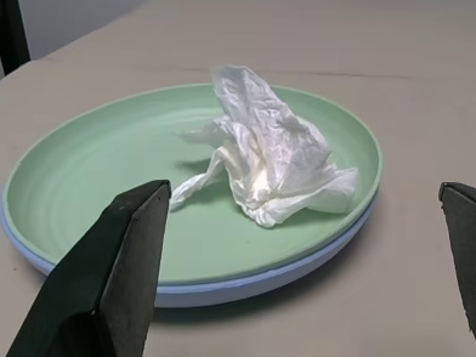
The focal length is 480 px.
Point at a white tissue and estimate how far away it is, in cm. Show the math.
Position in the image: (275, 154)
Opposite edges: (258, 224), (281, 101)
Apparent size = sqrt((281 - 258)^2 + (224 - 101)^2) = 125 px
True size ≈ 5.8 cm
Depth = focal length * true size / apparent size = 480 * 5.8 / 125 = 22.3 cm
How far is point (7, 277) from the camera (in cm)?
21.2
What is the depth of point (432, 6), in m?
0.765
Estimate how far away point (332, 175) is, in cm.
21.4
